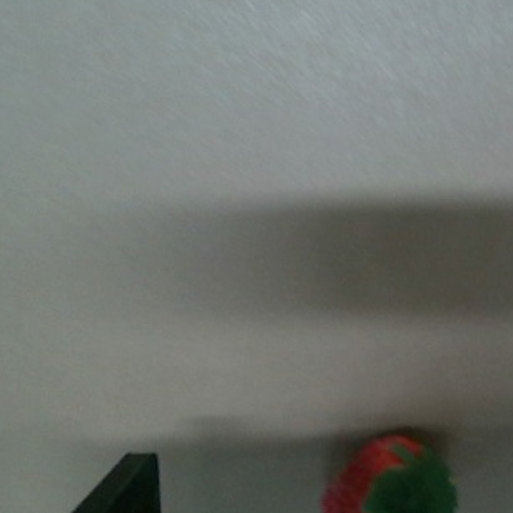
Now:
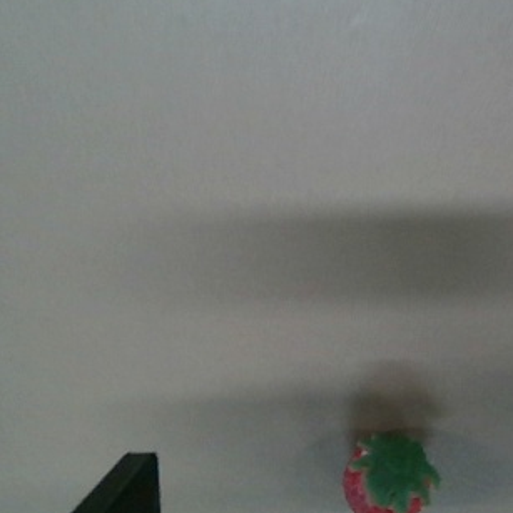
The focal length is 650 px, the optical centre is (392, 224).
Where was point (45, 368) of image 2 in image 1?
out of view
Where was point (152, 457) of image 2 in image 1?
on the gripper
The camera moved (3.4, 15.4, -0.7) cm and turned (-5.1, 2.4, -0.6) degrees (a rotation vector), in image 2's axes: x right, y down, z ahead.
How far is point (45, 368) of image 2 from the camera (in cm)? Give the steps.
In image 1: out of view, so can't triangulate
Depth by eye ~ 22.3 cm
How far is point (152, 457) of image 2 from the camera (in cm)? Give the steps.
In image 1: it moves with the camera, so can't triangulate
Depth by eye ~ 14.7 cm
